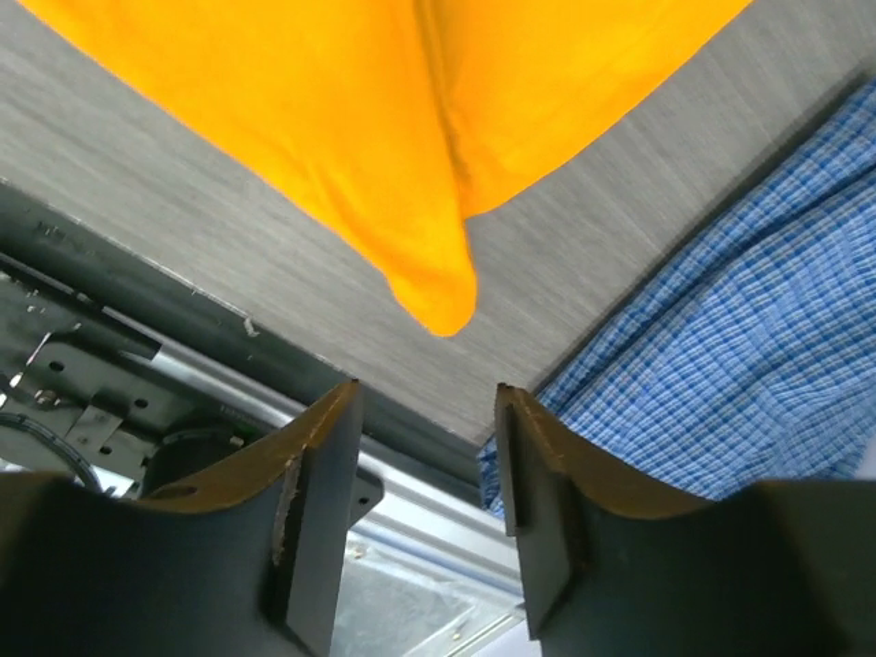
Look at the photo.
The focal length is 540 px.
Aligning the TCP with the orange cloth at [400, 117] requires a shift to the left.
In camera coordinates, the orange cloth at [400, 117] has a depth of 214 mm.
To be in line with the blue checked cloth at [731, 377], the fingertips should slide 157 mm to the right.
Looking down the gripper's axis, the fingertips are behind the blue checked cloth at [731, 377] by 80 mm.
